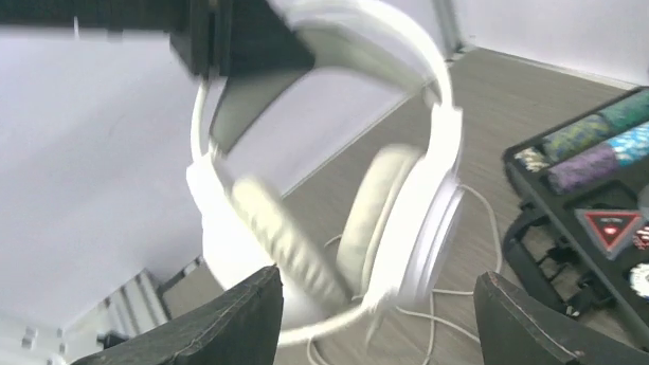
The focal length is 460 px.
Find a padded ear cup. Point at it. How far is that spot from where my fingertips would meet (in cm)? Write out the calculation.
Where the fingertips would meet: at (376, 281), depth ≈ 14.9 cm
Padded ear cup: at (396, 159), depth ≈ 27.2 cm
Ahead = object depth − fingertip depth = 27.2 − 14.9 = 12.3 cm
Right of the fingertips ≈ 0.9 cm
Down from the fingertips ≈ -5.7 cm
Distance = √(ahead² + right² + down²) = √(12.3² + 0.9² + (-5.7)²) = 13.6 cm
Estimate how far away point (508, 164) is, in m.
0.571
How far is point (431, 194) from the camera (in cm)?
25.8
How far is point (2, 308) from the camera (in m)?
0.675
